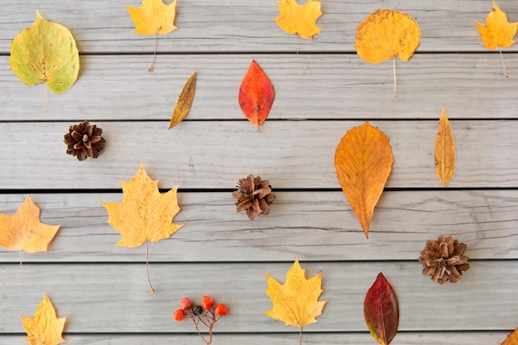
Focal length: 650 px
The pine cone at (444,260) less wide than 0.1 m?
yes
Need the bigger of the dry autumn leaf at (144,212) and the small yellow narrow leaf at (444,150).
dry autumn leaf
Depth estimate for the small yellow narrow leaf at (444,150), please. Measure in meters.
0.682
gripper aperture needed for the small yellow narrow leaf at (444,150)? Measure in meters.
0.022
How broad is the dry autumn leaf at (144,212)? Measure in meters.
0.087
